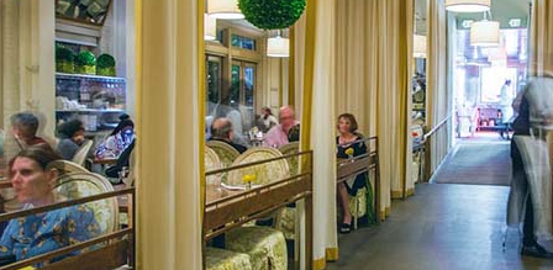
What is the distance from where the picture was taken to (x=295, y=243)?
4701mm

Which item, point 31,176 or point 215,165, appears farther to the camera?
point 215,165

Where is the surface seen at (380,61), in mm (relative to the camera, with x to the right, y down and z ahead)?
(1354, -952, 6585)

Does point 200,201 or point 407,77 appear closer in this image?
point 200,201

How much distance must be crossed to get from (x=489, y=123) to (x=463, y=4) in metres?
12.7

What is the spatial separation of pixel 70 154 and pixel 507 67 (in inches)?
503

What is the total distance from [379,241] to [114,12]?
21.0ft

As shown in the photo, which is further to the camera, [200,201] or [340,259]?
[340,259]

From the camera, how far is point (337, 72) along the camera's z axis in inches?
279

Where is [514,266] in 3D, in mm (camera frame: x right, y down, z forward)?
(2102, 1170, 4440)

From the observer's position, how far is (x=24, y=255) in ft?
8.25

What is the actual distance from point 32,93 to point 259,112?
18.5 ft

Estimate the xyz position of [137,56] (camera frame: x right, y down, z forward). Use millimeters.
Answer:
(-632, -385, 2672)

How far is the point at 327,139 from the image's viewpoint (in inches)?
181

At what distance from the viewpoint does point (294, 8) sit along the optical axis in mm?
4101

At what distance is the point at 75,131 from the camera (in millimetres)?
6906

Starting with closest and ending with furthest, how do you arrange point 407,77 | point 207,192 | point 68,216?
point 68,216 < point 207,192 < point 407,77

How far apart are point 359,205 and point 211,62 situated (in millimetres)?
6423

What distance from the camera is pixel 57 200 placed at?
2.96 metres

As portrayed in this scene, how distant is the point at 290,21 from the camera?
4.18 m

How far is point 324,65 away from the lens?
14.6 feet

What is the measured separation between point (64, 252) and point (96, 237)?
0.21 metres

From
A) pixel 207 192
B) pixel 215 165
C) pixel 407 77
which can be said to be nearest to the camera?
pixel 207 192
